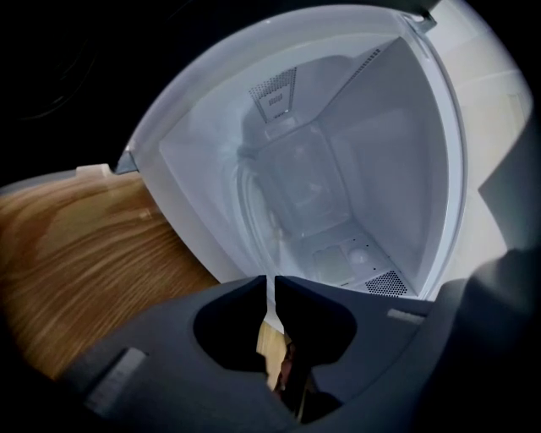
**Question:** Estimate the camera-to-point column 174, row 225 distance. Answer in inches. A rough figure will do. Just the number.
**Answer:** 3

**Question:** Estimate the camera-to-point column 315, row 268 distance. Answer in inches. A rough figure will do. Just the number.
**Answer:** 10

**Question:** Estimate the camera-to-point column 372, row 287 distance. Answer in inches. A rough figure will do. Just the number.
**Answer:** 6

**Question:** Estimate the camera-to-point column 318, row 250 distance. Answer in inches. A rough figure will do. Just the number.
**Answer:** 12

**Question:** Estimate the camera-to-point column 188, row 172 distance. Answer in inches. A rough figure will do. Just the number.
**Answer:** 3

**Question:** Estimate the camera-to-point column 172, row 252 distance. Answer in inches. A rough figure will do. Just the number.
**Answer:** 4

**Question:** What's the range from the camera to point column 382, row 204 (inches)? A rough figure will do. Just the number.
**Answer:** 7

